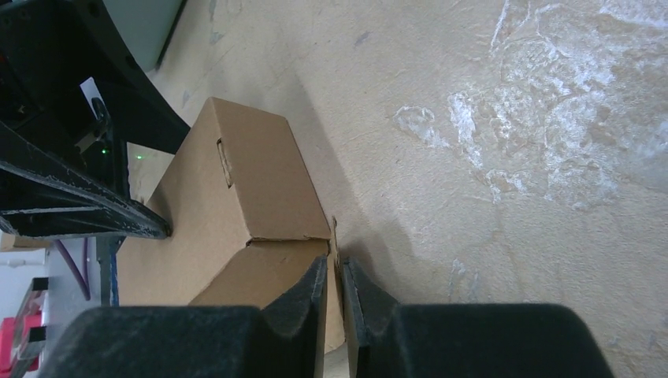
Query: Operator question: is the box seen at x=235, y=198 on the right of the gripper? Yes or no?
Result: no
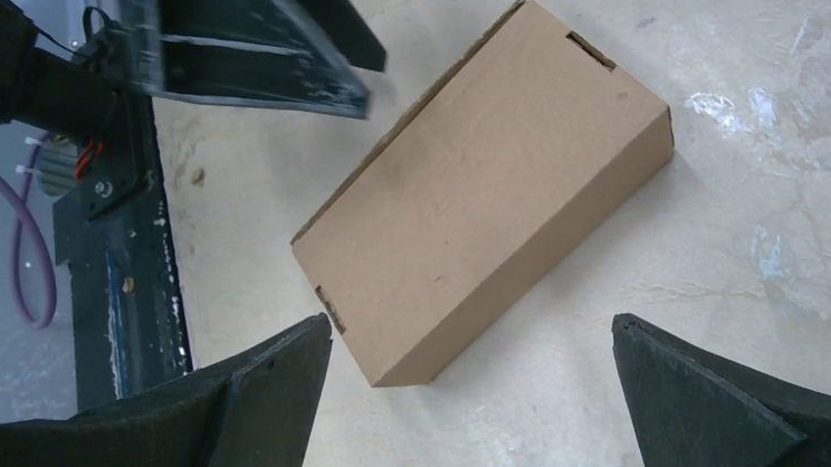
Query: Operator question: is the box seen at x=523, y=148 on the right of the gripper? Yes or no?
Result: yes
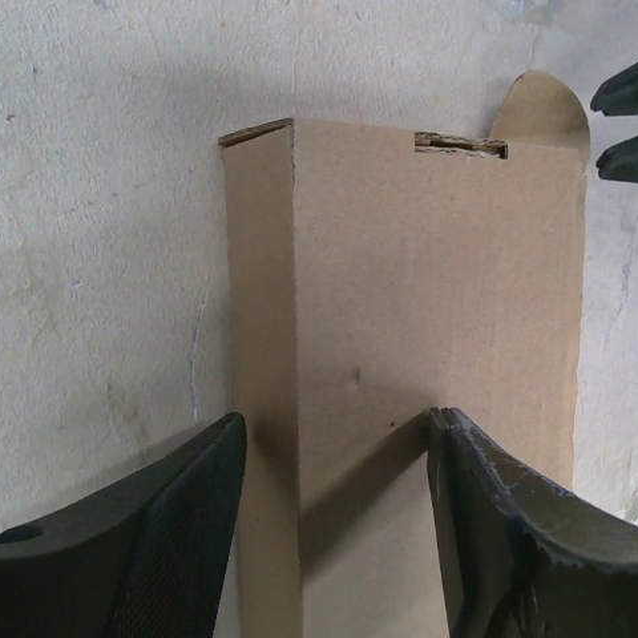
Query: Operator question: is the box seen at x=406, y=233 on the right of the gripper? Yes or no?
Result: yes
